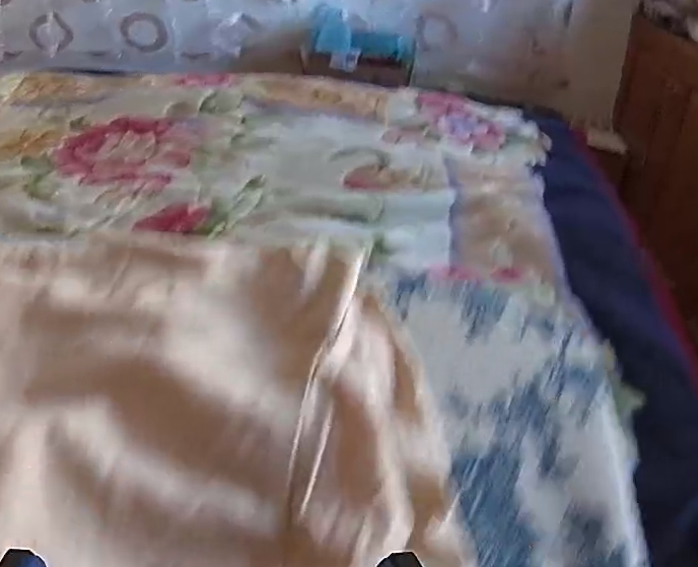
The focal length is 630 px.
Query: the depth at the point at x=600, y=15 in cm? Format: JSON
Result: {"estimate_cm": 181.4}
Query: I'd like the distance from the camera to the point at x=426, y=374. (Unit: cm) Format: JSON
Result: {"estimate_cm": 26.6}
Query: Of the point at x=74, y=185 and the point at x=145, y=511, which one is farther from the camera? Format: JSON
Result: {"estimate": "point at x=74, y=185"}
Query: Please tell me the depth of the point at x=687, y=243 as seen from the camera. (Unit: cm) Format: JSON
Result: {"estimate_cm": 154.4}
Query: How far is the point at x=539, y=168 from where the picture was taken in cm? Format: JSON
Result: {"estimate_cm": 113.1}
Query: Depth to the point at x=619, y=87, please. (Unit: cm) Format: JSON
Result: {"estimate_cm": 193.8}
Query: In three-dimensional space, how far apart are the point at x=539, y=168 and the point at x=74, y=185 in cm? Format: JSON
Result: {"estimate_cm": 79.3}
